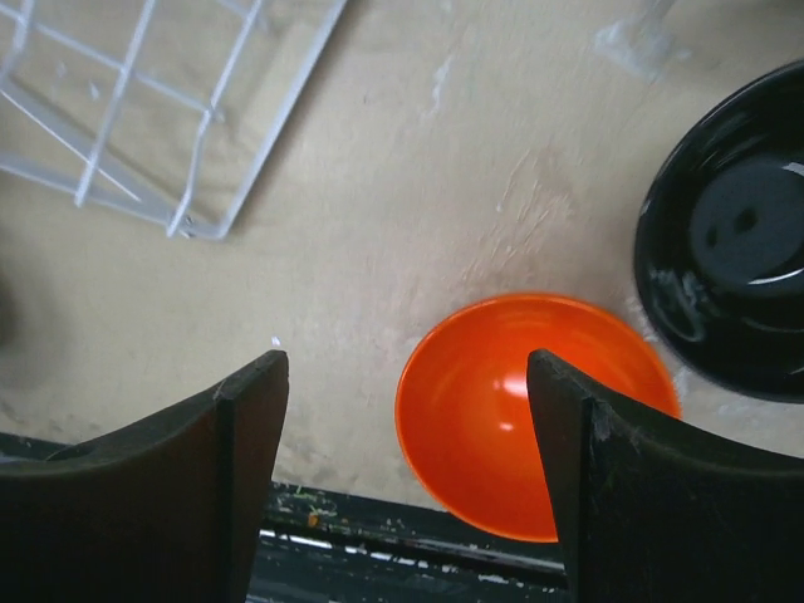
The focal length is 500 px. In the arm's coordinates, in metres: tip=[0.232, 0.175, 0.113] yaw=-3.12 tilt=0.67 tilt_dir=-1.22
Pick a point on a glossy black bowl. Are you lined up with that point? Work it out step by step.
Glossy black bowl: pixel (719, 250)
Spot straight below the gripper: (438, 316)
Gap right in the picture ~ 0.110 m
Gap up in the picture ~ 0.025 m
Picture right, in the arm's axes = (cos(yaw), sin(yaw)) = (cos(-3.12), sin(-3.12)) = (-1.000, -0.022)
Picture up, in the arm's axes = (-sin(yaw), cos(yaw)) = (0.022, -1.000)
Move = gap right * picture right + gap up * picture up = 0.110 * (-1.000, -0.022) + 0.025 * (0.022, -1.000) = (-0.109, -0.027) m
New position = tip + move = (0.232, 0.175) + (-0.109, -0.027) = (0.123, 0.148) m
Length of the move = sqrt((-0.109)**2 + (-0.027)**2) = 0.112 m
Lined up (within 0.02 m)? 0.112 >= 0.02, so no
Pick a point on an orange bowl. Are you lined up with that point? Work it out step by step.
Orange bowl: pixel (465, 423)
Spot straight below the gripper: (438, 316)
Gap right in the picture ~ 0.008 m
Gap up in the picture ~ -0.063 m
Picture right, in the arm's axes = (cos(yaw), sin(yaw)) = (cos(-3.12), sin(-3.12)) = (-1.000, -0.022)
Picture up, in the arm's axes = (-sin(yaw), cos(yaw)) = (0.022, -1.000)
Move = gap right * picture right + gap up * picture up = 0.008 * (-1.000, -0.022) + (-0.063) * (0.022, -1.000) = (-0.009, 0.063) m
New position = tip + move = (0.232, 0.175) + (-0.009, 0.063) = (0.223, 0.238) m
Length of the move = sqrt((-0.009)**2 + 0.063**2) = 0.064 m
Lined up (within 0.02 m)? 0.064 >= 0.02, so no
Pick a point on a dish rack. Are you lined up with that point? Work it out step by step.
Dish rack: pixel (168, 97)
Spot straight below the gripper: (438, 316)
Gap right in the picture ~ -0.152 m
Gap up in the picture ~ 0.095 m
Picture right, in the arm's axes = (cos(yaw), sin(yaw)) = (cos(-3.12), sin(-3.12)) = (-1.000, -0.022)
Picture up, in the arm's axes = (-sin(yaw), cos(yaw)) = (0.022, -1.000)
Move = gap right * picture right + gap up * picture up = -0.152 * (-1.000, -0.022) + 0.095 * (0.022, -1.000) = (0.154, -0.092) m
New position = tip + move = (0.232, 0.175) + (0.154, -0.092) = (0.386, 0.083) m
Length of the move = sqrt(0.154**2 + (-0.092)**2) = 0.179 m
Lined up (within 0.02 m)? 0.179 >= 0.02, so no
